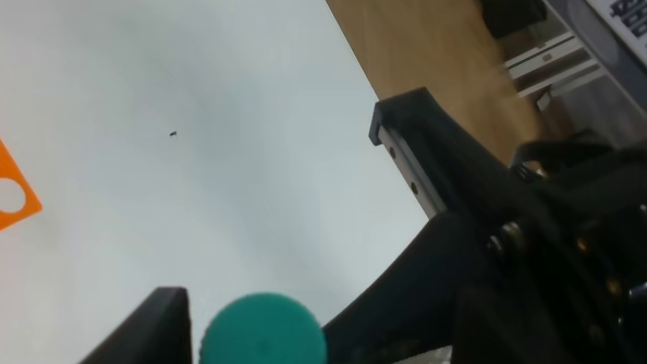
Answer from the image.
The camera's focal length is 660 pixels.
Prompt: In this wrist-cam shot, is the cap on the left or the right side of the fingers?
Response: Left.

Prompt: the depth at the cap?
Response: 109 mm.

